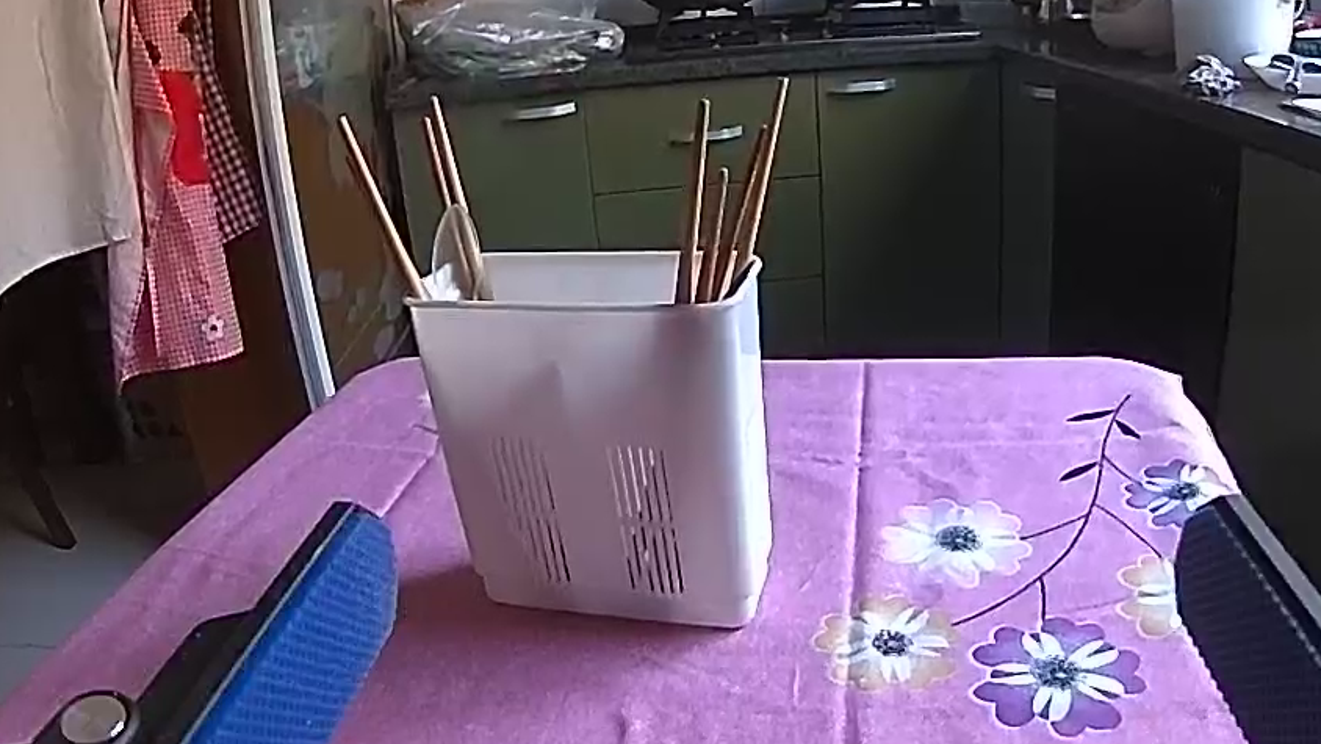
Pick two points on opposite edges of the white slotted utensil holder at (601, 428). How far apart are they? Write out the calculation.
Real size ≈ 16.5 cm
Edge pixels: (582, 252), (599, 615)
Size in pixels = √((599 − 582)² + (615 − 252)²) = 363 px
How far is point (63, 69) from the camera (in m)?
1.112
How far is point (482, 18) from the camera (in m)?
1.892
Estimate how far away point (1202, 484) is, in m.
0.477
